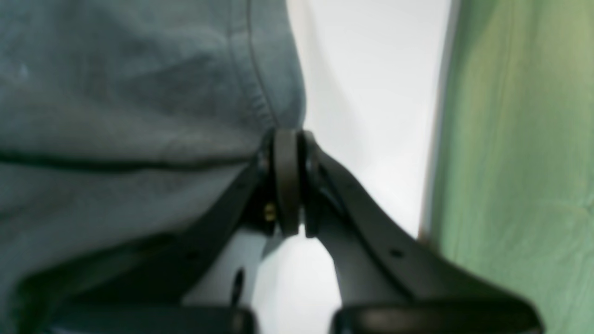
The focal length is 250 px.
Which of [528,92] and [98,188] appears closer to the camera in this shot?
[98,188]

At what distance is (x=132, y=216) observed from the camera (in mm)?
133

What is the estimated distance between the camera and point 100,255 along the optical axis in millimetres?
133

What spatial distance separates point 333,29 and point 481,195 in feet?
0.488

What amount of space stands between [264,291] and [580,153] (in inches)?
10.01

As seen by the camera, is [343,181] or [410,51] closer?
[343,181]

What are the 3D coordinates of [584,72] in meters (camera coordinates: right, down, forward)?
(0.220, -0.073, 0.190)

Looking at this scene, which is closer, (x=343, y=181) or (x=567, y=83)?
(x=343, y=181)

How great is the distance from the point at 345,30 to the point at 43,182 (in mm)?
182

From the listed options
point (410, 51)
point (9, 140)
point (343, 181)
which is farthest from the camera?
point (410, 51)

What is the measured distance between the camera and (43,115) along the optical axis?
121mm

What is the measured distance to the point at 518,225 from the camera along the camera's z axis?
181 millimetres

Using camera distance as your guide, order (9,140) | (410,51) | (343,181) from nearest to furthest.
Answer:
(343,181), (9,140), (410,51)

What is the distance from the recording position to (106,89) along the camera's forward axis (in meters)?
0.128

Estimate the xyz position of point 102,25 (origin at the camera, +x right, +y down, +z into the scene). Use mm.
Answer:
(-96, -70, 124)

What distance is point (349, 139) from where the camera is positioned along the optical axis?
0.518ft

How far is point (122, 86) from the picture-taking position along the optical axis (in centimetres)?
12.9

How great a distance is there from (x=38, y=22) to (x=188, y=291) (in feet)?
0.515

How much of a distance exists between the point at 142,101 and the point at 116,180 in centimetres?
4.3

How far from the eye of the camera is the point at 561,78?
18.6 cm

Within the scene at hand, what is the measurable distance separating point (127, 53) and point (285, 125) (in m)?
0.087

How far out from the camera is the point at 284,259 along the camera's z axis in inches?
6.03

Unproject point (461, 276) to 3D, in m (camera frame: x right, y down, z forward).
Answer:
(0.034, 0.023, 0.053)
